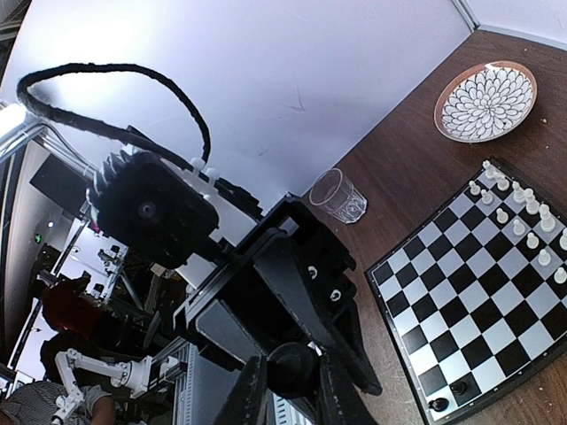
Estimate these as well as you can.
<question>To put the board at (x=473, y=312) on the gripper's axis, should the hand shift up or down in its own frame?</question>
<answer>down</answer>
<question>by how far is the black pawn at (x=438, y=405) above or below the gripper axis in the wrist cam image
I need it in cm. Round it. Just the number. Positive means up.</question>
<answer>-22</answer>
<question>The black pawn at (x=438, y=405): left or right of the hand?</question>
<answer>right</answer>
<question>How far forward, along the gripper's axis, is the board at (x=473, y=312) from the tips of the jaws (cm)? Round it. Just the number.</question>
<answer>16</answer>
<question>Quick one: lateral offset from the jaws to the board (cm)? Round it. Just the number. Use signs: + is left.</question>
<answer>-22</answer>
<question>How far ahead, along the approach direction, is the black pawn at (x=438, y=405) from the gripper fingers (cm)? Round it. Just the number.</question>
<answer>9</answer>
